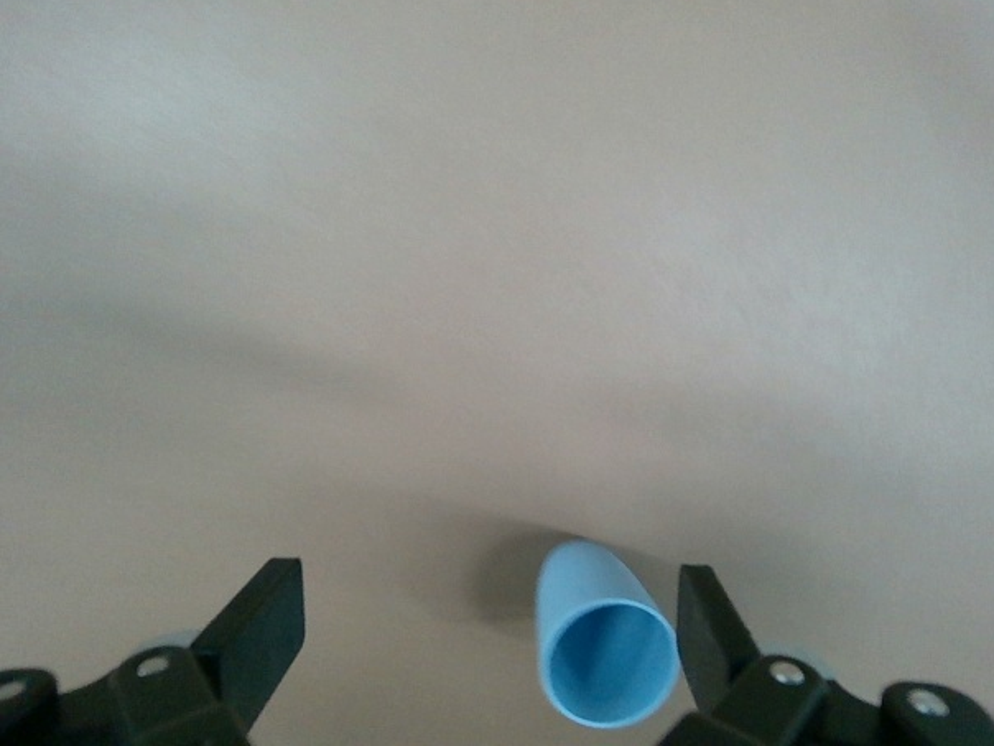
Determine the left-right offset of the blue cup from the fingertips. I need it in cm. Number only. Count right as positive.

6.0

In the approach direction, what's the distance between the fingertips and the blue cup, in cm? Number only.

19.7

In the gripper's camera frame: up or down to point at the blue cup?

down

